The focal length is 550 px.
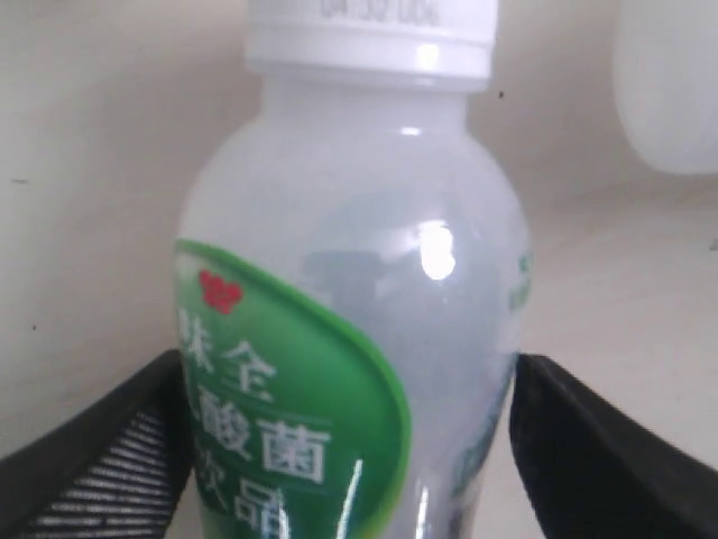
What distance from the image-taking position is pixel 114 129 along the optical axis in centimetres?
12.7

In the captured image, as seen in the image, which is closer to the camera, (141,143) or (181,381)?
(181,381)

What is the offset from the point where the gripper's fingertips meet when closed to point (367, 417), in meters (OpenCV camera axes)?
(0.000, -0.006, -0.035)

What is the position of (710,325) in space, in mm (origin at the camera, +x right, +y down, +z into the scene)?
(91, 21, 143)

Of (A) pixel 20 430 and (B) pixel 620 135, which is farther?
(A) pixel 20 430

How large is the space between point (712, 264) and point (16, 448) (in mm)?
188

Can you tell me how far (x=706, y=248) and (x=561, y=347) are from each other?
4.2 centimetres

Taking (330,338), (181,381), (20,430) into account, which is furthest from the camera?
(20,430)

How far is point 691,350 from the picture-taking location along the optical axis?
14.5 cm

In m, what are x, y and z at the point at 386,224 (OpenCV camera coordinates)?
(0.004, -0.003, 0.082)

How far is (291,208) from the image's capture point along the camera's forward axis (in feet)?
0.273

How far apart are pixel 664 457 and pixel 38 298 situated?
13.8 cm

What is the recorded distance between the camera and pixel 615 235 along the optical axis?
0.136 m

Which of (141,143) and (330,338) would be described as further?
(141,143)

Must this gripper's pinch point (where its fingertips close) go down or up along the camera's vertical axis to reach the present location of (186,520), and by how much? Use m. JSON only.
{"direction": "down", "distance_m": 0.045}

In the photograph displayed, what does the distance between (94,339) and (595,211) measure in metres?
0.129

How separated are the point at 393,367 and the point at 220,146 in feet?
0.234

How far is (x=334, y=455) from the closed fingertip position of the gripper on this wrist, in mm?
35

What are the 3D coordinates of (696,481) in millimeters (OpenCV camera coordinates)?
(44, 31, 73)

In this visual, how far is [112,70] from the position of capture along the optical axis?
123 mm

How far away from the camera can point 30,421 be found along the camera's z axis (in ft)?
0.490

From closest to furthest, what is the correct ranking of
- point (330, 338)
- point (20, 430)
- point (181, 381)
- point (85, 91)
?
point (330, 338)
point (181, 381)
point (85, 91)
point (20, 430)

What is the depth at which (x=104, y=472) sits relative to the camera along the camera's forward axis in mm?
78

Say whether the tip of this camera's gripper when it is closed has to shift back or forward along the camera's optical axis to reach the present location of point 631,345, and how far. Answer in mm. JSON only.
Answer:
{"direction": "forward", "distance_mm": 25}

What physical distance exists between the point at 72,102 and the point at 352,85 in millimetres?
75

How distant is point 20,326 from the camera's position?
0.463 ft

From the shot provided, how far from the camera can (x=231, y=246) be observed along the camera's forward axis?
0.277ft
